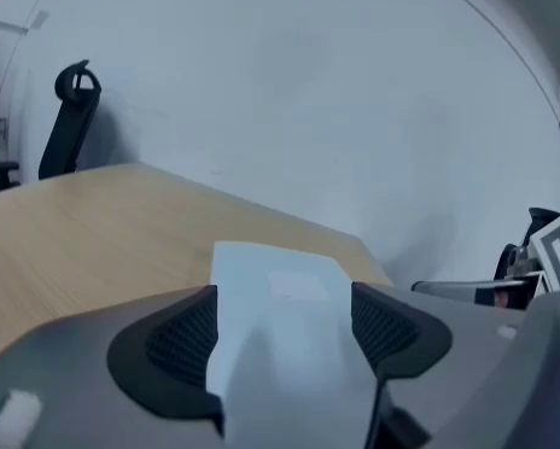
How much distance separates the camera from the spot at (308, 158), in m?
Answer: The range from the camera to the spot at (308, 158) is 0.625 meters.
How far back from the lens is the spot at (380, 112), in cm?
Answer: The distance between the lens and the spot at (380, 112) is 53.1 centimeters.
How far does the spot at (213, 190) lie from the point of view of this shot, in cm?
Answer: The spot at (213, 190) appears at a camera distance of 67.6 centimeters.
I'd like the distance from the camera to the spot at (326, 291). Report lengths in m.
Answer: In camera coordinates, the spot at (326, 291) has a depth of 0.261 meters.
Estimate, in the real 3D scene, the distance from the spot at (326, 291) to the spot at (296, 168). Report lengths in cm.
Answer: The distance of the spot at (326, 291) from the spot at (296, 168) is about 48.9 centimeters.
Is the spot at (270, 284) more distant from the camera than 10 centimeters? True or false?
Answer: true
